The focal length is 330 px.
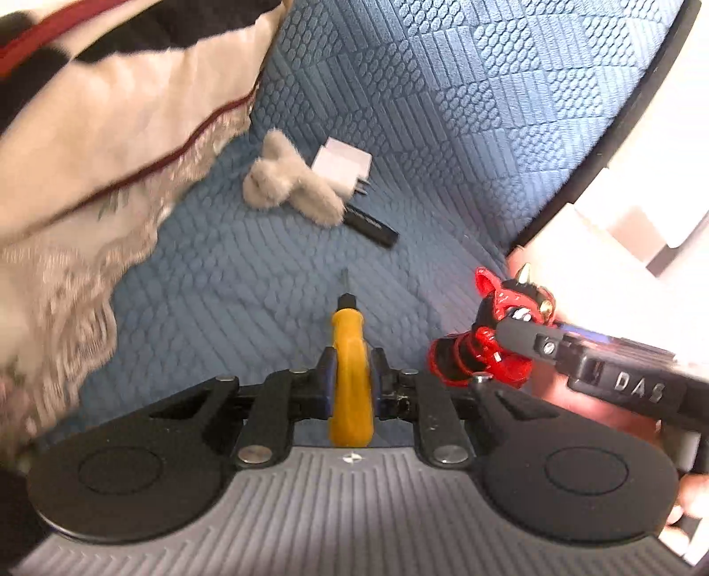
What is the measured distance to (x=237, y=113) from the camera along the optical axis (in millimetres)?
277

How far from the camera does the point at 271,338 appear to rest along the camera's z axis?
0.214 meters

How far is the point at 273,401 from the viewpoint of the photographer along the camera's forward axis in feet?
0.267

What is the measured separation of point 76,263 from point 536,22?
1.359 ft

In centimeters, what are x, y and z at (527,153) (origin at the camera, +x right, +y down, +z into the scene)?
(19.7, -14.2, 32.1)

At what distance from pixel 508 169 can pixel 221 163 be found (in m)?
0.309

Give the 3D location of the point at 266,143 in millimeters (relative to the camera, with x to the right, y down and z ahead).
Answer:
(-81, -126, 284)

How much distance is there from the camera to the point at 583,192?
321 mm

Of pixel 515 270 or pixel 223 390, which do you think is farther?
pixel 515 270

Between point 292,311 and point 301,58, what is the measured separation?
24.1 cm

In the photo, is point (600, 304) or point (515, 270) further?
point (515, 270)

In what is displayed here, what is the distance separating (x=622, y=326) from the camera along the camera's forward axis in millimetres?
217

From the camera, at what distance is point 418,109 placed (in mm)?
312

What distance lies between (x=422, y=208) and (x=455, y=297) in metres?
0.124

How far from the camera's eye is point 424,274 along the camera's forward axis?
317mm

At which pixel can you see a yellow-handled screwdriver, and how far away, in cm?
(351, 377), 13.2 cm

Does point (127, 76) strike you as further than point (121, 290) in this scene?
No

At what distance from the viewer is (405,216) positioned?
1.185ft
